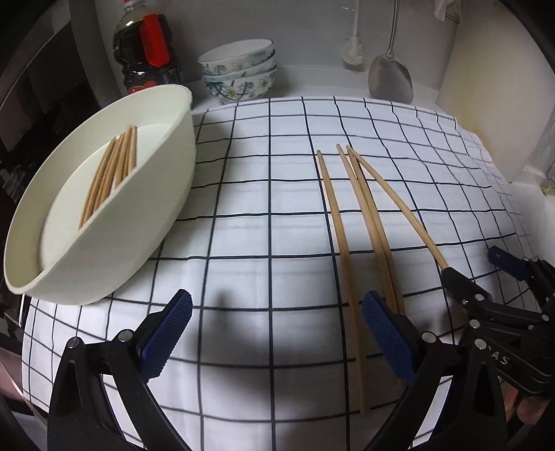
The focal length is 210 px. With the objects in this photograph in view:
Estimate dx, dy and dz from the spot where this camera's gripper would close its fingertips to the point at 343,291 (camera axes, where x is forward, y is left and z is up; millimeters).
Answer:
(8, -46, -6)

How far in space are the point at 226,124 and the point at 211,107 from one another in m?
0.099

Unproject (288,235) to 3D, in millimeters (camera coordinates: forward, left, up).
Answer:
(164, -8, -3)

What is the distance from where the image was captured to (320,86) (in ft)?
1.108

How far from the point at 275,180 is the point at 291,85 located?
272 mm

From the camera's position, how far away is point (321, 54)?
29.0cm

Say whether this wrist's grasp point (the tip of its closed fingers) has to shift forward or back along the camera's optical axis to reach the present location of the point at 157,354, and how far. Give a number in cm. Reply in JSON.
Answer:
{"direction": "back", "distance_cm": 6.5}

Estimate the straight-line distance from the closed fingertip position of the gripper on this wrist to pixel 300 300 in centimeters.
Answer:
2.0

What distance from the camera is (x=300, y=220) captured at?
6.73 inches

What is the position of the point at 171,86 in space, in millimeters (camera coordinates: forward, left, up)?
(180, 123, 168)

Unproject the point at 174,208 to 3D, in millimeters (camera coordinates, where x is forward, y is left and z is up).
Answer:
(154, 82, 19)

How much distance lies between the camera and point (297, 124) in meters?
0.243

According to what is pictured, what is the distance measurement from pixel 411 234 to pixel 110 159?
348 mm

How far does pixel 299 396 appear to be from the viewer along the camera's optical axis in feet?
0.334

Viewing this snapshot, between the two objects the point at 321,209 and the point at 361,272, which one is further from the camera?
the point at 321,209

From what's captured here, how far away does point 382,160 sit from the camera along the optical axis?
210mm

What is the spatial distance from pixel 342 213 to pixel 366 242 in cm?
3.3

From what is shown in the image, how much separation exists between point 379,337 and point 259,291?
8.4 centimetres

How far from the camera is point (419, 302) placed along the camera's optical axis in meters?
0.128

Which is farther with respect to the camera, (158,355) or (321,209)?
(321,209)

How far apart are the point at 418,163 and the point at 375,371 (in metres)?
0.228

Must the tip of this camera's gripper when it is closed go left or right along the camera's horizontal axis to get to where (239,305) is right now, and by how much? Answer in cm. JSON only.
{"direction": "left", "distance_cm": 2.5}

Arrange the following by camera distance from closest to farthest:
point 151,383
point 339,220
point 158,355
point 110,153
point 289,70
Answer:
point 158,355
point 151,383
point 339,220
point 110,153
point 289,70

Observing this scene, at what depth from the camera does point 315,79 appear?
0.329m

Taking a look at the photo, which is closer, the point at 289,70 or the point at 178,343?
the point at 178,343

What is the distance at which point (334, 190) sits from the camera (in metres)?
0.187

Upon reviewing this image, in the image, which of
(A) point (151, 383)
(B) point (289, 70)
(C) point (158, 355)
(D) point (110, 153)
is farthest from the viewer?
(B) point (289, 70)
